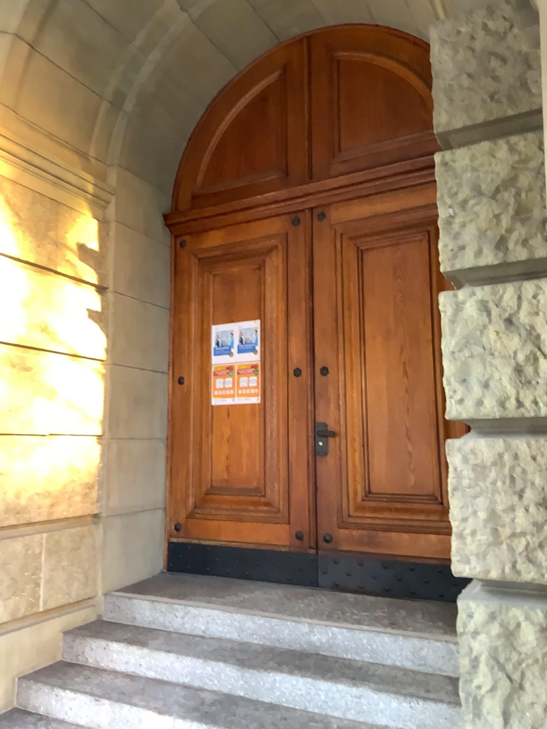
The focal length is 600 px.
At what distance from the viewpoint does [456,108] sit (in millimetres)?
2164

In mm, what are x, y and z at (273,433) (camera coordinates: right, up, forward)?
(8, -531, 4207)

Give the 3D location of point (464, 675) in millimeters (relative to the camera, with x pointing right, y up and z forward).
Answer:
(607, -1006, 1911)

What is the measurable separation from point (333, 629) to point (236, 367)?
192cm

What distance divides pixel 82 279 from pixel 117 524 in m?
1.65

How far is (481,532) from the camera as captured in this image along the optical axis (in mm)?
1943

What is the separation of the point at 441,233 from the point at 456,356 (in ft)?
1.45

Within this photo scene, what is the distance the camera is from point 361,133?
13.7 feet

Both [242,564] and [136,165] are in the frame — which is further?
[136,165]

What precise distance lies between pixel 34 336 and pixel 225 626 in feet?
6.53

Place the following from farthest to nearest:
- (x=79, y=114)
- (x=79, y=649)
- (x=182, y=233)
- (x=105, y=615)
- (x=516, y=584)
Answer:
(x=182, y=233)
(x=79, y=114)
(x=105, y=615)
(x=79, y=649)
(x=516, y=584)

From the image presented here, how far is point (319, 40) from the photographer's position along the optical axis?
4430 mm

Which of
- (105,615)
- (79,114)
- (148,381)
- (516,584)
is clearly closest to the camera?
(516,584)

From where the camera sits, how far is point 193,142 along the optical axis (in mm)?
4863

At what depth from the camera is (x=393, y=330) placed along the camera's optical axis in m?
3.89

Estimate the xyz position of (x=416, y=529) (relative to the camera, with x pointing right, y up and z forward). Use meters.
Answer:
(0.87, -1.05, 3.66)

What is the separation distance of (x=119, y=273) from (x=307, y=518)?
2.14m

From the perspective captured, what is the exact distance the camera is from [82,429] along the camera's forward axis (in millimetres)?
3873

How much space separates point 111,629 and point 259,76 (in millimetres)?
4019

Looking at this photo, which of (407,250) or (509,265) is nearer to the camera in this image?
(509,265)

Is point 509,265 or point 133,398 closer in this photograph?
point 509,265

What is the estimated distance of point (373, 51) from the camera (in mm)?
4238

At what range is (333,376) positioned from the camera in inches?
159
